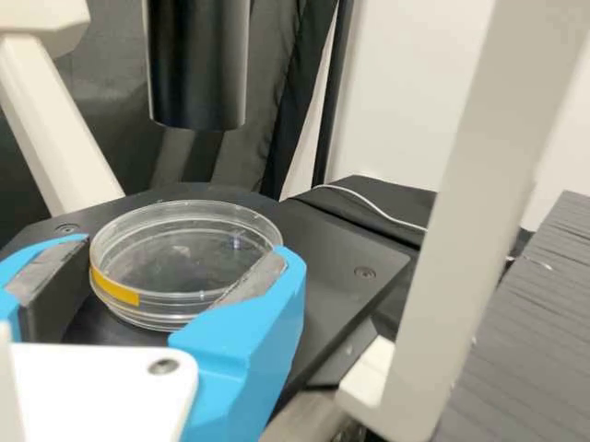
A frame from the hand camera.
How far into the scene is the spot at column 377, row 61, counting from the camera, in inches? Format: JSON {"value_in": 35.5}
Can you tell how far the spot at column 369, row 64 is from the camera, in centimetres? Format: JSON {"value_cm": 91.6}
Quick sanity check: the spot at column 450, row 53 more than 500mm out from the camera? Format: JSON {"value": true}
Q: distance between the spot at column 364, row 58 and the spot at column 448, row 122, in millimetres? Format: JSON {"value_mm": 233}
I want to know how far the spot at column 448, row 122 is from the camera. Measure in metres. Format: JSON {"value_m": 0.849}
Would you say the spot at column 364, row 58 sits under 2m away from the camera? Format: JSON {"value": true}
